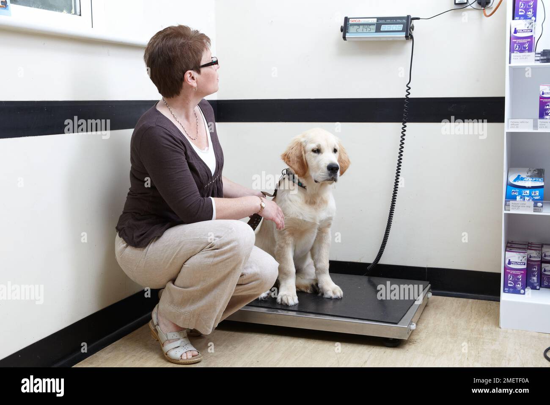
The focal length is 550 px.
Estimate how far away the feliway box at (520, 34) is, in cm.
234.8
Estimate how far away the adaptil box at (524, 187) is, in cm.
242.0
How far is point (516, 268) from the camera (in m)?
2.479
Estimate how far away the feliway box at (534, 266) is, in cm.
250.6
